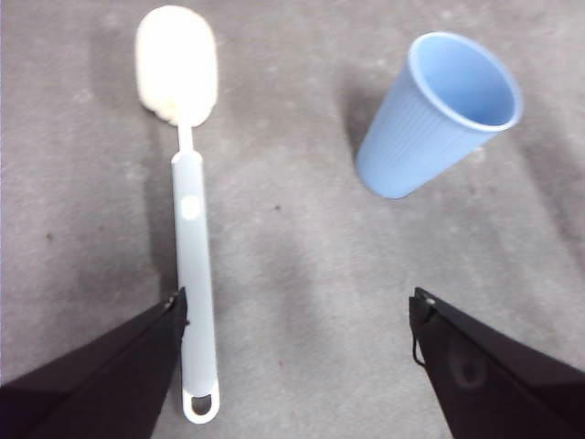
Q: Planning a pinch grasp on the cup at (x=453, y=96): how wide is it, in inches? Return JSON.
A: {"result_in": 2.8}
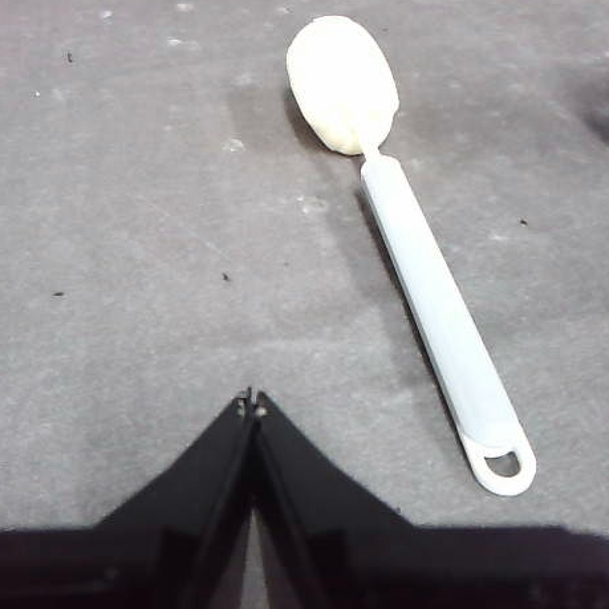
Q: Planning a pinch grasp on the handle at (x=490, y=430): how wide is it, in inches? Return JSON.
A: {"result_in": 0.7}
